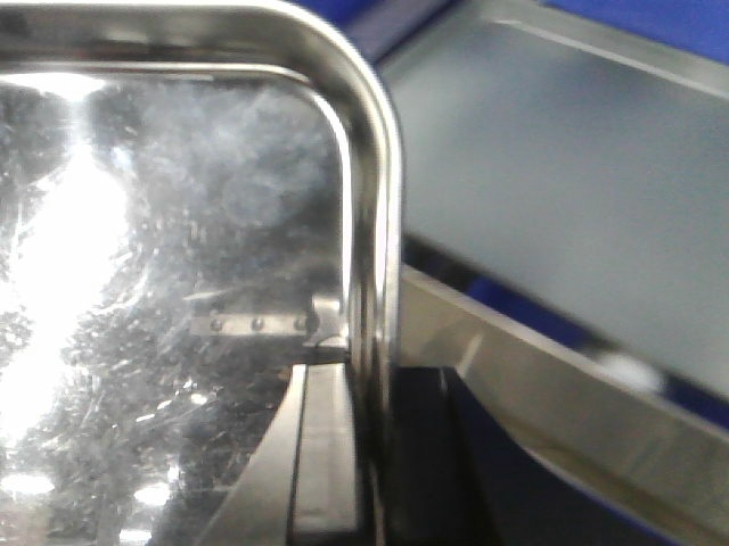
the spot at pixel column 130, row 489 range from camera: 5.1 inches
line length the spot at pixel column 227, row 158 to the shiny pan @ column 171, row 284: 1.2 inches
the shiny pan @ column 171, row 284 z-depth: 4.8 inches
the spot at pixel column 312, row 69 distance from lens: 4.9 inches
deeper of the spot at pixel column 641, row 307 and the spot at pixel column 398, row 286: The spot at pixel column 641, row 307
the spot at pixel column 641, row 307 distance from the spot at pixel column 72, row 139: 10.8 inches
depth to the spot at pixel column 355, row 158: 5.2 inches
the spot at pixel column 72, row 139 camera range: 4.9 inches
